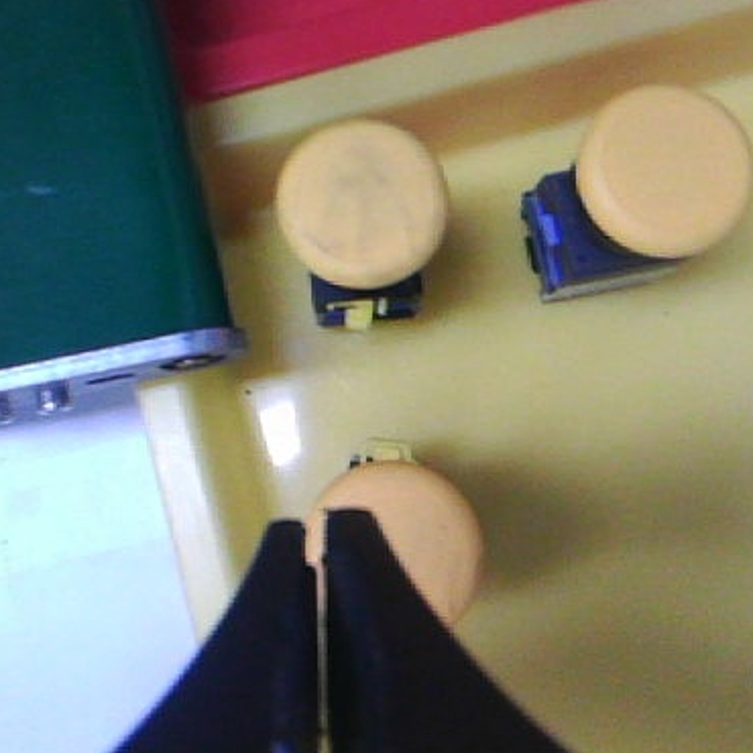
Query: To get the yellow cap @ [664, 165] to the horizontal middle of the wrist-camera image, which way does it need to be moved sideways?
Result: left
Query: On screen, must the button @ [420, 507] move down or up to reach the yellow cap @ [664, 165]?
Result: up
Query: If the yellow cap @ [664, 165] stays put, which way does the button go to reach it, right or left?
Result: right
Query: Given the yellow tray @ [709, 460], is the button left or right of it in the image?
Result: left
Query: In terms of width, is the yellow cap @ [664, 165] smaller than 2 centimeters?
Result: no
